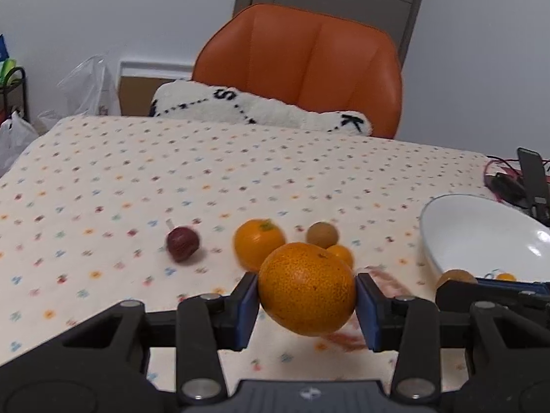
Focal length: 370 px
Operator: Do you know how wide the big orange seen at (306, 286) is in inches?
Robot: Around 1.6in, I'd say.
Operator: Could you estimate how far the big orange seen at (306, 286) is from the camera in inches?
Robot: Roughly 5.3in.
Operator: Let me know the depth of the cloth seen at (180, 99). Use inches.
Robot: Somewhere near 28.5in.
